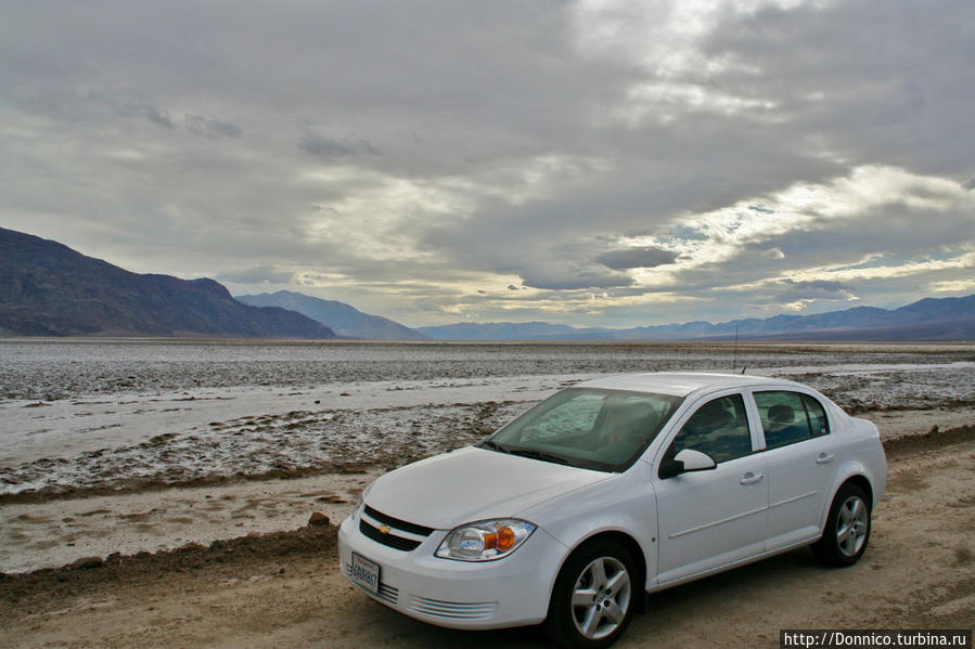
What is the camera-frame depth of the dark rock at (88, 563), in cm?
562.1
